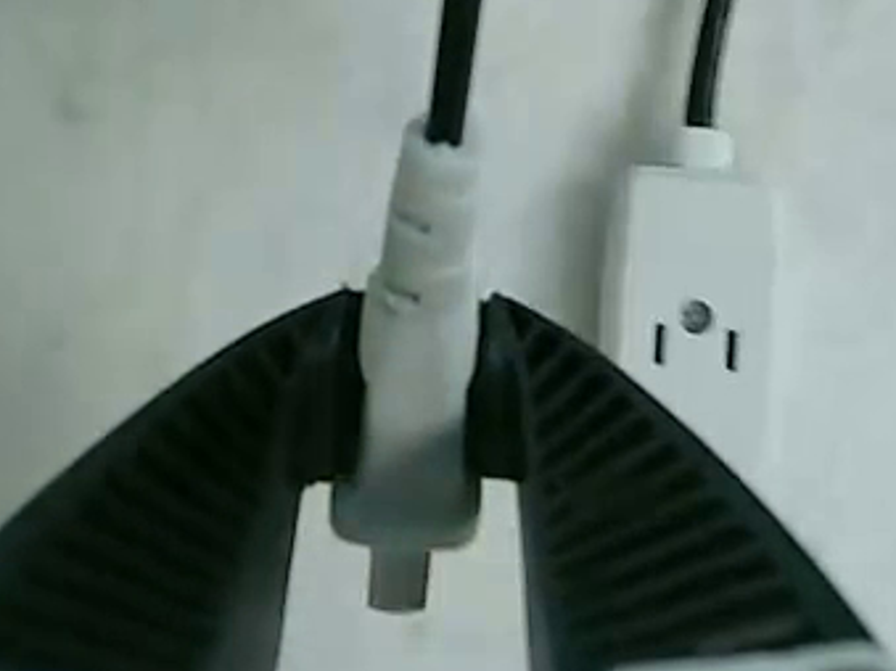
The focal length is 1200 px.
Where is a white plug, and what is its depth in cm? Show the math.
Position in the image: (688, 281)
Opposite edges: (604, 300), (771, 304)
Size in the image = sqrt((771 - 604)^2 + (304 - 300)^2) = 167 px
Real size: about 2.9 cm
Distance from the camera = focal length * real size / size in the image = 1200 * 2.9 / 167 = 20.8 cm
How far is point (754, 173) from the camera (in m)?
0.220
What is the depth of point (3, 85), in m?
0.229
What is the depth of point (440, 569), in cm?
22.0
